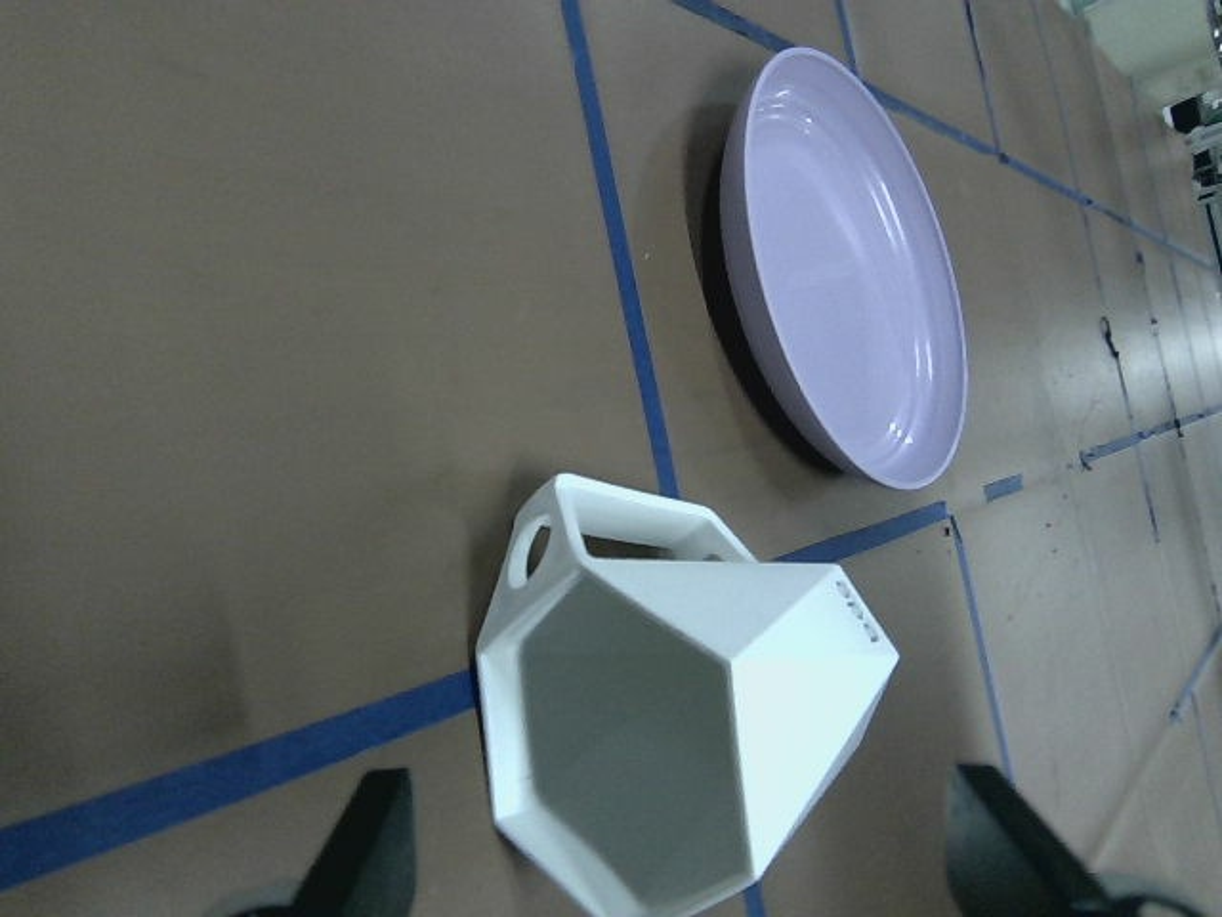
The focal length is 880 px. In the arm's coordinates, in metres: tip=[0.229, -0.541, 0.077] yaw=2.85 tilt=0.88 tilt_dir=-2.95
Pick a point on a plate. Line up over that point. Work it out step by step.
Plate: pixel (837, 262)
Going straight down, the gripper lands at: (429, 762)
Offset right in the picture: about 0.219 m
Offset up in the picture: about 0.213 m
Picture right, in the arm's axes = (cos(yaw), sin(yaw)) = (cos(2.85), sin(2.85)) = (-0.958, 0.287)
Picture up, in the arm's axes = (-sin(yaw), cos(yaw)) = (-0.287, -0.958)
Move = offset right * picture right + offset up * picture up = 0.219 * (-0.958, 0.287) + 0.213 * (-0.287, -0.958) = (-0.271, -0.141) m
New position = tip + move = (0.229, -0.541) + (-0.271, -0.141) = (-0.042, -0.682) m
Distance to move = sqrt((-0.271)^2 + (-0.141)^2) = 0.305 m
Lined up before moving (within 0.02 m)? 0.305 >= 0.02, so no
